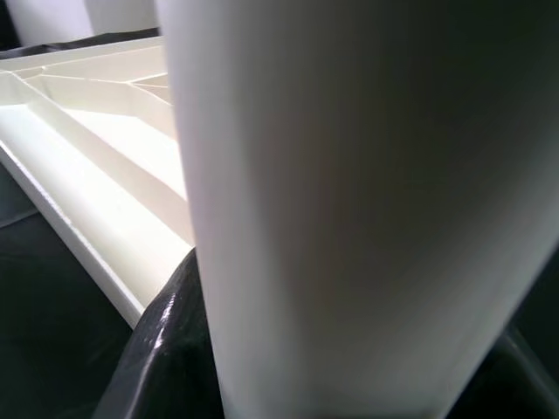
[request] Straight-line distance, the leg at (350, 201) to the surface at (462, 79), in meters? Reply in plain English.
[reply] Taking depth into account, the leg at (350, 201) and the surface at (462, 79) are 0.020 meters apart.
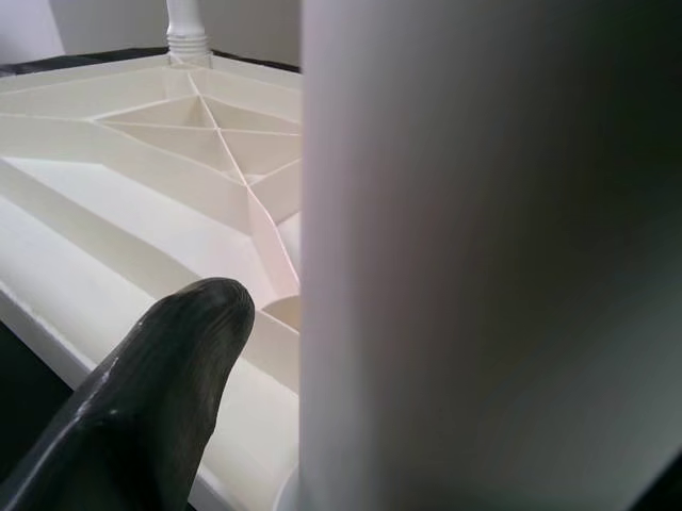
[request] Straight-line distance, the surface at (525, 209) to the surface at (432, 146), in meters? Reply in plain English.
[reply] Taking depth into account, the surface at (525, 209) and the surface at (432, 146) are 0.021 meters apart.
